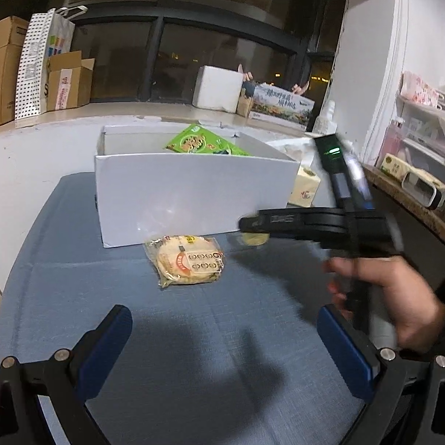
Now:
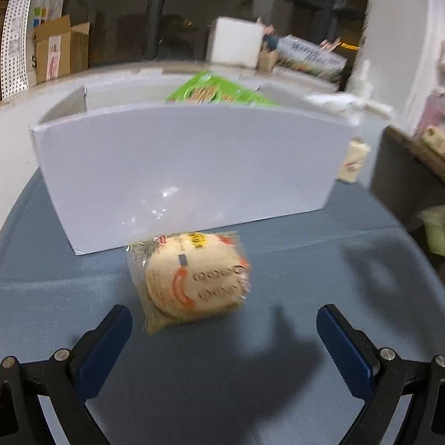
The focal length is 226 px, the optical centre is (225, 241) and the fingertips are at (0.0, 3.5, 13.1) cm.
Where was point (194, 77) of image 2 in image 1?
[187, 128]
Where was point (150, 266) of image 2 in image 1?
[161, 251]
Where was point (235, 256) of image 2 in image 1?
[214, 249]
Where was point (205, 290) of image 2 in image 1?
[196, 264]
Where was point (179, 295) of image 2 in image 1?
[180, 266]
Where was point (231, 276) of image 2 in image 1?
[212, 258]
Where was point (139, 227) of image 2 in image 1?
[151, 231]
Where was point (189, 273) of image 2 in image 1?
[186, 255]
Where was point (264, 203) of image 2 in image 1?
[233, 219]
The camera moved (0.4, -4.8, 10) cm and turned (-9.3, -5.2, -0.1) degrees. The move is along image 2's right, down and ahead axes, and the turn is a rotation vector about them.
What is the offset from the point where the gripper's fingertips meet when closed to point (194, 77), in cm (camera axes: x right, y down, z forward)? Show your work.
Match in image 1: (187, 128)
Lens distortion: too large to triangulate
Depth ≈ 23.0 cm
Right of the camera ≈ -4.0 cm
Down from the camera ≈ -20.9 cm
From the fingertips = (right, down, depth) - fingertips = (-4.0, -20.9, 23.0) - (0.0, 3.5, 13.1) = (-4.0, -24.4, 9.9) cm
Between the fingers? no
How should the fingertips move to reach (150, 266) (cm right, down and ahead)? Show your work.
Match in image 1: (161, 251)
Lens distortion: small
With the camera's turn undone = (161, 251) rotated by (9.3, 5.2, 0.1) degrees = (182, 214)
Disparity in y = 214 - 266 = -52 px
Pixels from centre = 214 - 241 = -27 px
Depth = (focal length · move down - pixels from centre · move ahead) / disparity = (226 · (-4.8) - (-27) · 10) / (-52) = (-1084.8 - (-270)) / (-52) = -814.8 / (-52) = 15.7 cm
Right of the camera ≈ -5.4 cm
Down from the camera ≈ 1.8 cm
From the fingertips = (right, down, depth) - fingertips = (-5.4, 1.8, 15.7) - (0.0, 3.5, 13.1) = (-5.4, -1.7, 2.6) cm
Between the fingers? no
